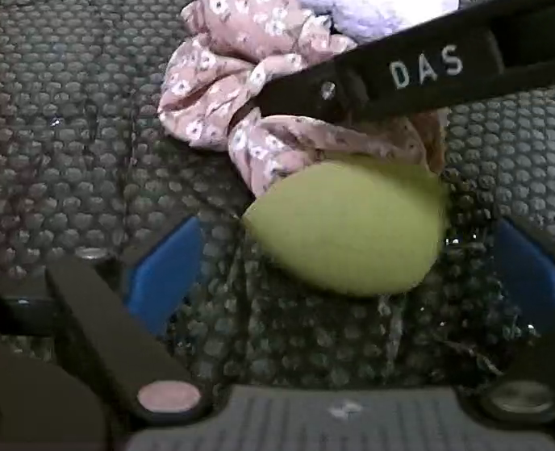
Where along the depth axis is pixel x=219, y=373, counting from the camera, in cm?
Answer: 16.0
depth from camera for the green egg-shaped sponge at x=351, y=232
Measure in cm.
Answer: 14.7
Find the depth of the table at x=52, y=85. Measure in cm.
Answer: 22.6
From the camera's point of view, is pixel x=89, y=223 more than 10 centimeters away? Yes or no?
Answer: yes
